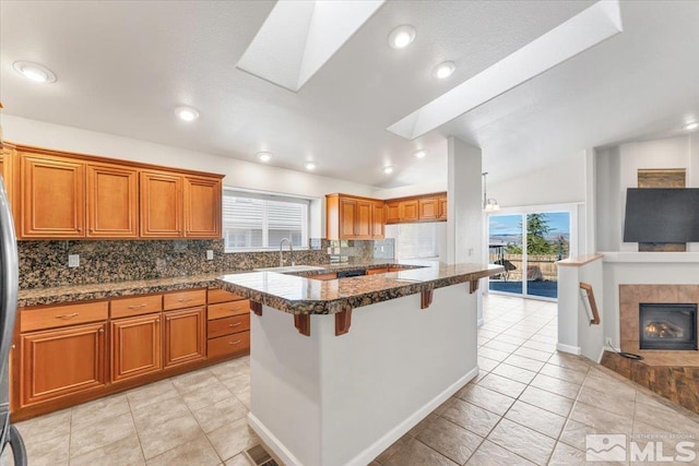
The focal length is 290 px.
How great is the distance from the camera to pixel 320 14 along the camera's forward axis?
7.04 ft

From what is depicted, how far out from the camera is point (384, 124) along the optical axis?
323 centimetres

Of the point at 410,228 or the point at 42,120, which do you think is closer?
the point at 42,120

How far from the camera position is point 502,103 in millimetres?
2979

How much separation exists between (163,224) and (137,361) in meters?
1.32

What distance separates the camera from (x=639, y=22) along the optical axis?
7.09 ft

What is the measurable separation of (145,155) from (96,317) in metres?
1.71

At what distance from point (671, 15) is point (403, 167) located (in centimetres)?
313

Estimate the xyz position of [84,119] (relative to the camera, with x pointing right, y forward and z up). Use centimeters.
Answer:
(-242, 262, 104)

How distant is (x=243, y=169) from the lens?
3.94 metres

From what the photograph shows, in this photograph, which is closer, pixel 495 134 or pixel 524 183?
pixel 495 134

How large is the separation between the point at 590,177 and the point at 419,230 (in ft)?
9.39

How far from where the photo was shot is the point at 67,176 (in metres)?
2.50

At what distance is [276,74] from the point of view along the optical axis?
2.33 m

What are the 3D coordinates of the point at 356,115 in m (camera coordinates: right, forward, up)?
(0.07, 2.99, 1.23)

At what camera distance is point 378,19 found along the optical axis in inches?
71.9

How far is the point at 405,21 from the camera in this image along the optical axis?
187 cm

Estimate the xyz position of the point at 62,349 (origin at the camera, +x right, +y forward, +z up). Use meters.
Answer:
(-2.30, 2.29, -0.94)

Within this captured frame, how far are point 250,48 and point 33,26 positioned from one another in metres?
1.21

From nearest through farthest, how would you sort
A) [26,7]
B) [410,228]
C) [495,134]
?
[26,7] → [495,134] → [410,228]

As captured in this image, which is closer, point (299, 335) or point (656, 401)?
point (299, 335)

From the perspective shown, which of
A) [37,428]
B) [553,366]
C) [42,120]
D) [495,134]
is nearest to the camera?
[37,428]

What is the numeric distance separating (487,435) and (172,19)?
3.35m
